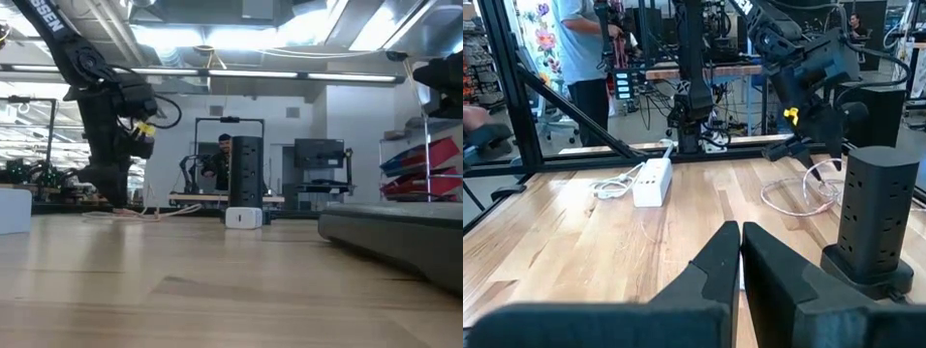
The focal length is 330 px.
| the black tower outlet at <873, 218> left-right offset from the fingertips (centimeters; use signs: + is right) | 14.2 |
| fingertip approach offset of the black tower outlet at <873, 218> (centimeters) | 17.6 |
